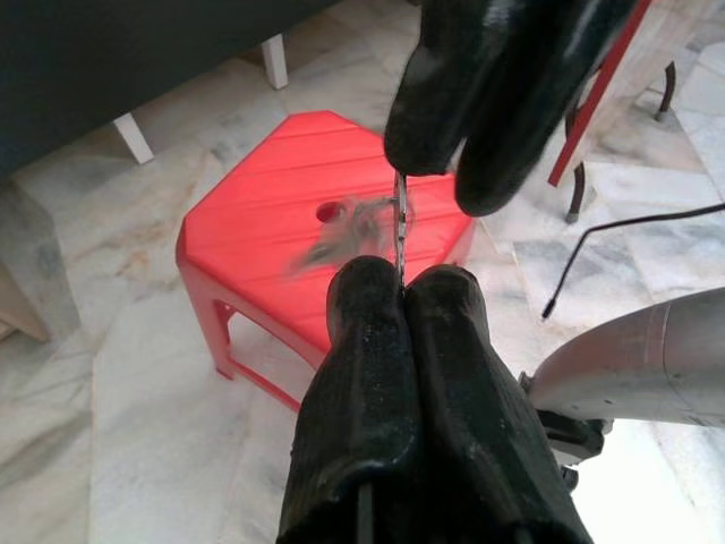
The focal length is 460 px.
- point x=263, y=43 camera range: 1.03 m
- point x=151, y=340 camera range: 0.90 m
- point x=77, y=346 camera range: 0.90 m
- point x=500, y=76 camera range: 0.07 m
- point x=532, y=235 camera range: 1.00 m
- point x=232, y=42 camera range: 0.91 m
